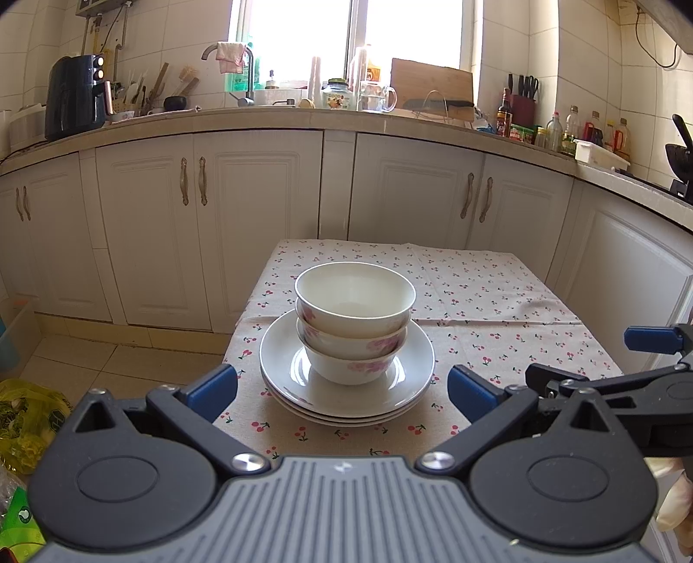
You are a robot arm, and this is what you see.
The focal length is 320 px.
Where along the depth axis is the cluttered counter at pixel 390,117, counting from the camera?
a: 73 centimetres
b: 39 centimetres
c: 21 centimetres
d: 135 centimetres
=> a: 73 centimetres
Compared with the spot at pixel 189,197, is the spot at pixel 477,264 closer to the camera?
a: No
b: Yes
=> b: Yes
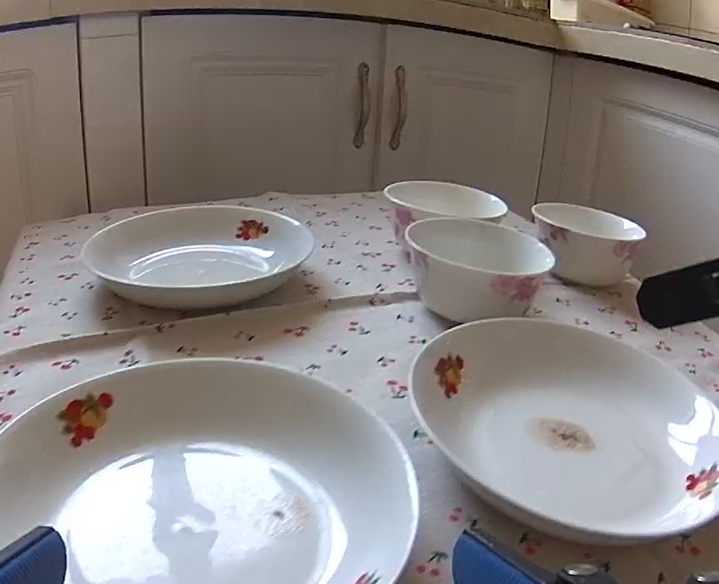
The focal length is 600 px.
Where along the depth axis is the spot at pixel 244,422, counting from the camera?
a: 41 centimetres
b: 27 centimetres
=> b: 27 centimetres
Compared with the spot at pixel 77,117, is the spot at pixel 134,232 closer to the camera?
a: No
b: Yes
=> b: Yes
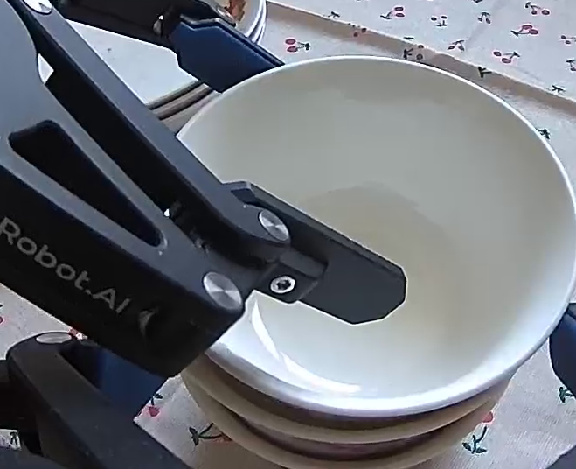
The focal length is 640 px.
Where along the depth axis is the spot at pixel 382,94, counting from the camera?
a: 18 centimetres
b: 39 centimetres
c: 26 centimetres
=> a: 18 centimetres
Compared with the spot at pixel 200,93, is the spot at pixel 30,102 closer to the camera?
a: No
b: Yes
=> b: Yes
